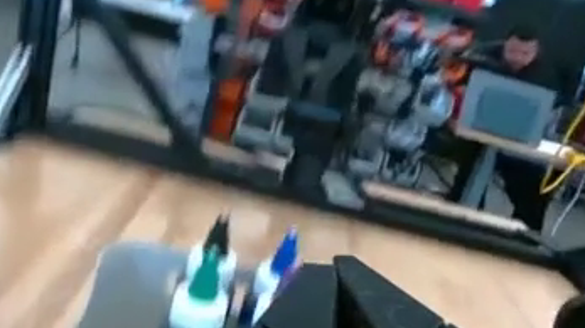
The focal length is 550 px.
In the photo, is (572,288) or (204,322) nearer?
(204,322)

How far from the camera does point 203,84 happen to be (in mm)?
2806

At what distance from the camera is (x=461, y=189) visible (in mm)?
2723

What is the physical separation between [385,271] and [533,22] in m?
4.342

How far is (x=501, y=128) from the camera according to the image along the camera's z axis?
7.580 ft

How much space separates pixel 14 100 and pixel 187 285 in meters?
0.472

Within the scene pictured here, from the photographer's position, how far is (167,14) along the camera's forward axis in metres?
3.836

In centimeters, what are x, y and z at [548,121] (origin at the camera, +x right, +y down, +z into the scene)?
(109.4, -17.9, 235.6)

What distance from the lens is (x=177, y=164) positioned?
0.694m

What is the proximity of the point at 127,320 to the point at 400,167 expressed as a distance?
215.0 centimetres

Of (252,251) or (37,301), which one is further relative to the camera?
(252,251)

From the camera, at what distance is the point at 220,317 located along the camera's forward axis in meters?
0.264

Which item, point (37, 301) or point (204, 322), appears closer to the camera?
point (204, 322)

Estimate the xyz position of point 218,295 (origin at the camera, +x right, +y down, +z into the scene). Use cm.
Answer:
(-3.7, 6.6, 26.9)

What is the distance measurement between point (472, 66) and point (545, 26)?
2483mm

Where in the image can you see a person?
[516, 54]

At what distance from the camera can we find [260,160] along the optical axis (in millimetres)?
760

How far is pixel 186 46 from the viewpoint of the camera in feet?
9.124
